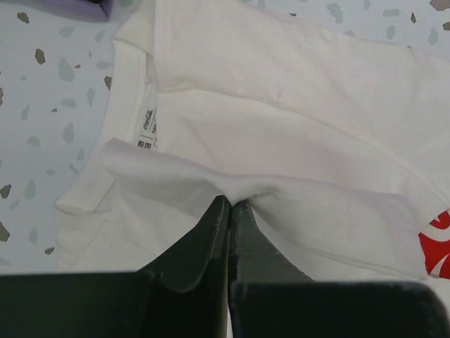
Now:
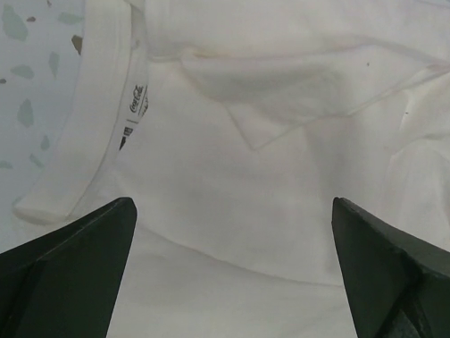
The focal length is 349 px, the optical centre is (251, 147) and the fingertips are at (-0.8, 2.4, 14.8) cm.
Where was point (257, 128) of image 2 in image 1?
[237, 137]
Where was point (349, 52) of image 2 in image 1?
[306, 78]
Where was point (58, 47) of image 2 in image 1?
[94, 85]
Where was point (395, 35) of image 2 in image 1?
[344, 65]
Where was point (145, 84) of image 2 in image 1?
[154, 108]
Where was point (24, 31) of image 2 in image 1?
[72, 75]
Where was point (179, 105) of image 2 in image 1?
[179, 123]
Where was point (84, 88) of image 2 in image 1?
[111, 113]
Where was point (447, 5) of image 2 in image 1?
[386, 42]
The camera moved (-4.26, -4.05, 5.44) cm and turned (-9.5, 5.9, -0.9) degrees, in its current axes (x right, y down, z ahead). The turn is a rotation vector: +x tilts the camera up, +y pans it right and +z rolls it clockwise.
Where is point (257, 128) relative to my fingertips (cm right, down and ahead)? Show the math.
Same point in image 1: (237, 137)
Lens distortion: small
Without the rotation = (237, 137) rotated by (9.5, -5.9, 0.9) degrees = (201, 77)
Parallax in x = 201 - 257 = -56 px
Pixels from centre = 201 - 251 = -50 px
Depth = (focal length · move right - pixels from centre · move ahead) / parallax = (349 · (-4.26) - (-50) · 5.44) / (-56) = (-1486.74 - (-272)) / (-56) = -1214.74 / (-56) = 21.7 cm
Right of the camera = (x - centre x) · depth / focal length = (257 - 251) · 21.7 / 349 = 0.4 cm
Down from the camera = (y - centre y) · depth / focal length = (128 - 147) · 21.7 / 349 = -1.2 cm
Offset = (right, down, depth) - fingertips = (0.4, -1.2, 21.7) - (-0.8, 2.4, 14.8) = (1.2, -3.6, 6.9) cm
Is that point where the fingertips would close? no
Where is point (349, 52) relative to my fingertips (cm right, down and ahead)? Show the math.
Same point in image 1: (306, 78)
Lens distortion: small
Without the rotation = (306, 78) rotated by (9.5, -5.9, 0.9) degrees = (273, 17)
Parallax in x = 273 - 349 = -76 px
Pixels from centre = 273 - 251 = 22 px
Depth = (focal length · move right - pixels from centre · move ahead) / parallax = (349 · (-4.26) - 22 · 5.44) / (-76) = (-1486.74 - 119.68) / (-76) = -1606.42 / (-76) = 21.1 cm
Right of the camera = (x - centre x) · depth / focal length = (349 - 251) · 21.1 / 349 = 5.9 cm
Down from the camera = (y - centre y) · depth / focal length = (52 - 147) · 21.1 / 349 = -5.7 cm
Offset = (right, down, depth) - fingertips = (5.9, -5.7, 21.1) - (-0.8, 2.4, 14.8) = (6.7, -8.1, 6.3) cm
Is that point where the fingertips would close? no
